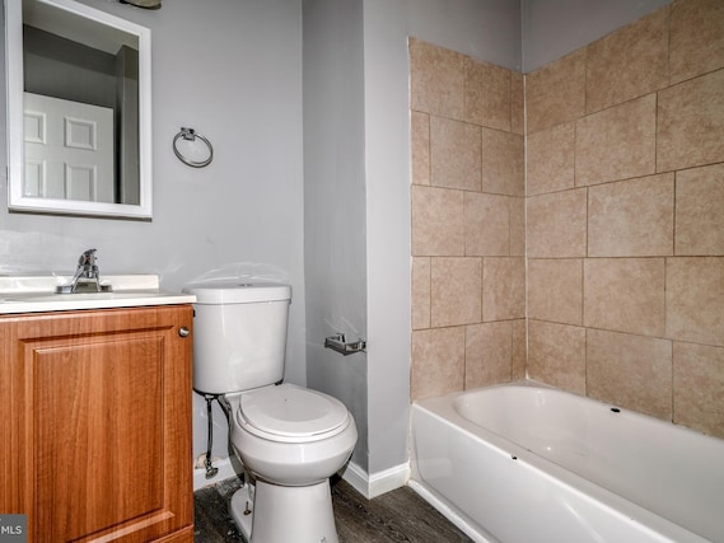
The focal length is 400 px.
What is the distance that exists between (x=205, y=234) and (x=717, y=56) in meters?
1.99

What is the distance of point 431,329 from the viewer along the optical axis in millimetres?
1775

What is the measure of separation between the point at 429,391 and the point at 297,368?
662mm

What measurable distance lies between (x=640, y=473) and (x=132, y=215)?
2.13 m

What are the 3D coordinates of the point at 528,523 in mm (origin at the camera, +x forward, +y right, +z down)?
(1209, 495, 751)

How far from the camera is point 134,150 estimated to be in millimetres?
1517

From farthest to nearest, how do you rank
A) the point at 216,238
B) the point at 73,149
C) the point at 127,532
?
the point at 216,238
the point at 73,149
the point at 127,532

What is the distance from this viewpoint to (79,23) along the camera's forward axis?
142 cm

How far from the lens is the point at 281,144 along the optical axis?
76.0 inches

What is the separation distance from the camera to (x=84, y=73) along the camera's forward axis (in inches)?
56.6

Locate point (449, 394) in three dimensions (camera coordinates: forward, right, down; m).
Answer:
(1.83, 0.40, 0.56)

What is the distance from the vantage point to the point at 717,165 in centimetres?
140

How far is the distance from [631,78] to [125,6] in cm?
202

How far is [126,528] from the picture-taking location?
3.67ft

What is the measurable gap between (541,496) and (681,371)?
30.7 inches

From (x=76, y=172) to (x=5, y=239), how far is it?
0.32 meters

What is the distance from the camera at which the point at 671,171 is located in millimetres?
1516

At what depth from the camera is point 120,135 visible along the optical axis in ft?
4.91

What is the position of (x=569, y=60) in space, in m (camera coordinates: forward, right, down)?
(1.88, 0.95, -0.98)

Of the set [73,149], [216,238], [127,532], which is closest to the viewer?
[127,532]

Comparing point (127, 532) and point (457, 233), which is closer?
point (127, 532)

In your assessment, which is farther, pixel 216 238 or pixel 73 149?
pixel 216 238

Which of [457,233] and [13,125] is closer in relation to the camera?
[13,125]
